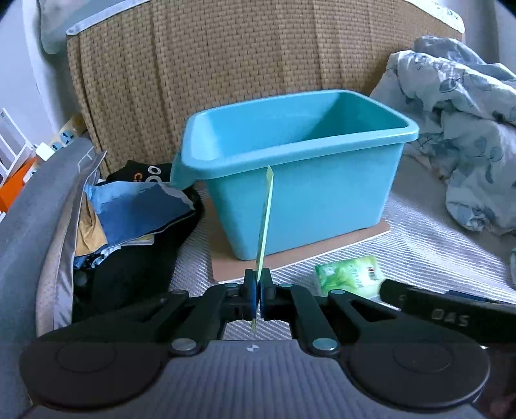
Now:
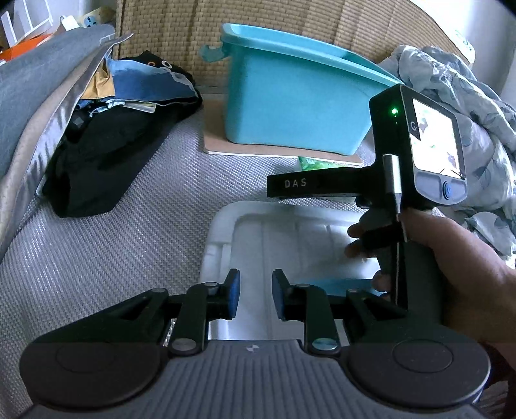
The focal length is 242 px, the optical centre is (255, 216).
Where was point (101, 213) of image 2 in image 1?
hidden
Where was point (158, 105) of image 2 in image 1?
[156, 234]
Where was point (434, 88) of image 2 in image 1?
[447, 99]
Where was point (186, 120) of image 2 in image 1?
[190, 238]
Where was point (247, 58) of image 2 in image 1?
[218, 184]
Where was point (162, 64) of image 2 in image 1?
[149, 173]
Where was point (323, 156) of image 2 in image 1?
[346, 241]
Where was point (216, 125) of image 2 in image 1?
[222, 239]
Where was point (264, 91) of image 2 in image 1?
[254, 209]
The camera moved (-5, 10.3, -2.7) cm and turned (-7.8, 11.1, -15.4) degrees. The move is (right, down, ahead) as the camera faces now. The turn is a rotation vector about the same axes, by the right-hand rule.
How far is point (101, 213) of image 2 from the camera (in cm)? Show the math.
Match in image 1: hidden, so can't triangulate
Estimated depth ~ 20.5 cm
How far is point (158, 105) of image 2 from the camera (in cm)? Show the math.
Match in image 1: (156, 234)
Lens distortion: too large to triangulate
Estimated depth ~ 31.5 cm
